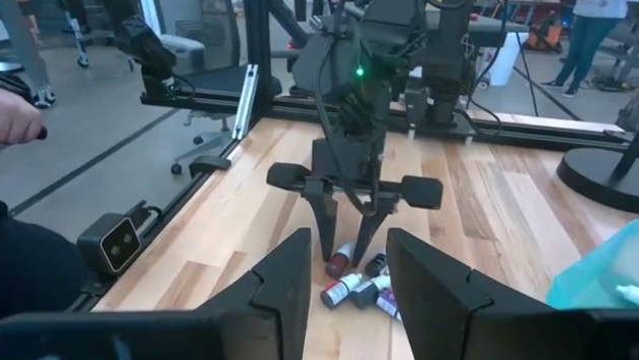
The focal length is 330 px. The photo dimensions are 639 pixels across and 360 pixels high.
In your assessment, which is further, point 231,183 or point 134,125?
point 134,125

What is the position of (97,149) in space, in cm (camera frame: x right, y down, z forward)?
(-150.3, -20.6, 221.7)

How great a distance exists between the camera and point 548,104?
3.22 metres

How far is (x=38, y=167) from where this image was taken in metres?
2.01

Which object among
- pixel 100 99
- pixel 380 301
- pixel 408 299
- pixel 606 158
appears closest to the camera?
pixel 408 299

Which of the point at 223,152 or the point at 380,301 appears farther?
the point at 223,152

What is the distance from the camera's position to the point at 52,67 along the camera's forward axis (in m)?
3.76

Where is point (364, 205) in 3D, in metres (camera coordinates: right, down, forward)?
(0.045, 0.026, 0.337)

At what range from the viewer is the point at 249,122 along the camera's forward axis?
2.091 feet

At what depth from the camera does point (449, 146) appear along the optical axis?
61.9cm

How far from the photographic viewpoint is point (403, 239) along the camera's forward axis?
0.311 ft

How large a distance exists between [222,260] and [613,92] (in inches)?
186.73

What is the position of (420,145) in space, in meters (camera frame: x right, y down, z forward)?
(0.188, -0.064, 0.619)

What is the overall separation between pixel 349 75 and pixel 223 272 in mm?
233

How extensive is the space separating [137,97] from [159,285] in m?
3.28

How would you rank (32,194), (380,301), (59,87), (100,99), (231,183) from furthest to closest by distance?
(59,87), (100,99), (32,194), (231,183), (380,301)

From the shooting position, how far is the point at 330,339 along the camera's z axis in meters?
0.29

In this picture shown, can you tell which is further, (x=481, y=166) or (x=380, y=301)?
(x=481, y=166)

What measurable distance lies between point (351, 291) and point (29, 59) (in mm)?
3620

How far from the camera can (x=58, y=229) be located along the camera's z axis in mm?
1556

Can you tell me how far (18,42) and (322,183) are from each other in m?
3.54

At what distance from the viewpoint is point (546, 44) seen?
4532mm

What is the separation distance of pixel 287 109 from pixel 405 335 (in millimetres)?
517
